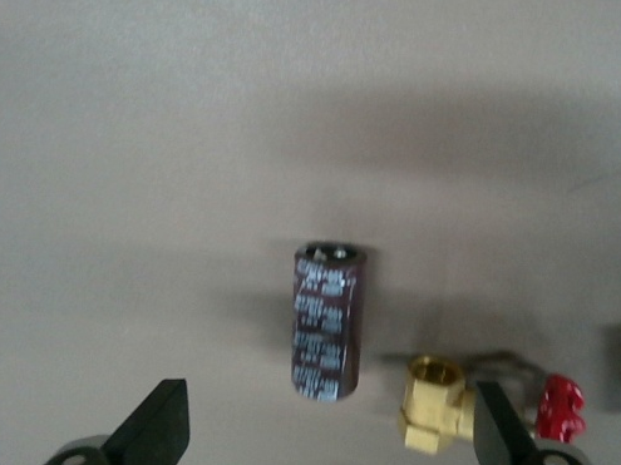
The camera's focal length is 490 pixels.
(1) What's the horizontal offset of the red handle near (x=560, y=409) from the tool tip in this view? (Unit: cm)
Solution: Maybe 8.8 centimeters right.
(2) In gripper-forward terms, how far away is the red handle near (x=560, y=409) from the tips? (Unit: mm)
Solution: Something like 25 millimeters.
